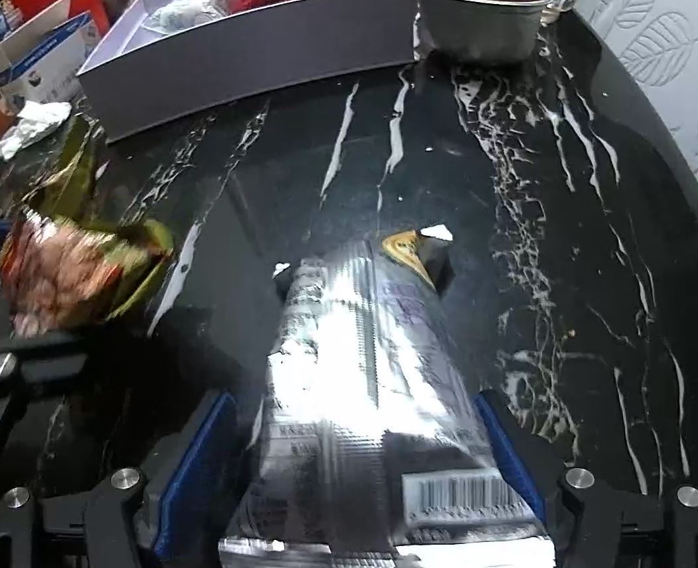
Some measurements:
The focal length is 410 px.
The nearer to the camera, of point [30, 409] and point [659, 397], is point [659, 397].
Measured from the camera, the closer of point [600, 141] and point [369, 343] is point [369, 343].
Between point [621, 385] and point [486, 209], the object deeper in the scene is point [486, 209].
